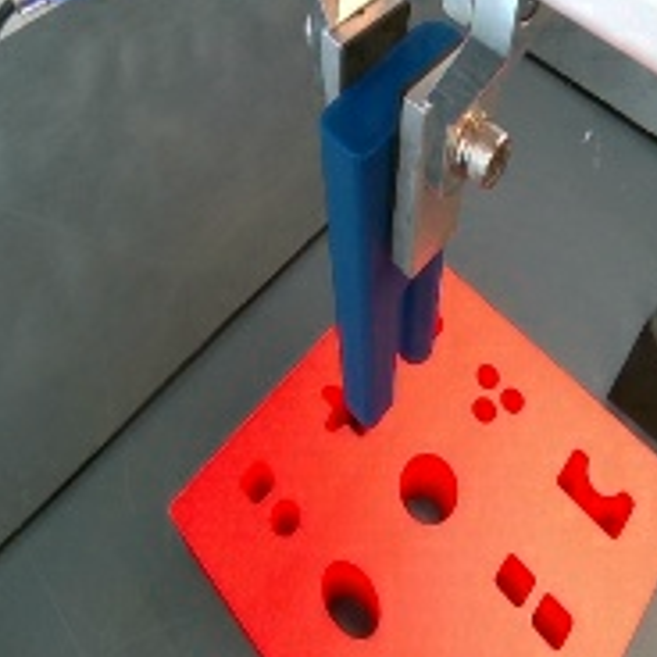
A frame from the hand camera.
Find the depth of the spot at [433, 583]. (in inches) 12.3
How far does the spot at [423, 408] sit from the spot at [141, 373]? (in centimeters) 21.0
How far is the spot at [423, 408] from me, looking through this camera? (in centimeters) 36.3
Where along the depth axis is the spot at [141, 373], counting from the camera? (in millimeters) 422
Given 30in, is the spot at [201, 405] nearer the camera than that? yes
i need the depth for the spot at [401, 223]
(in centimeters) 13.4
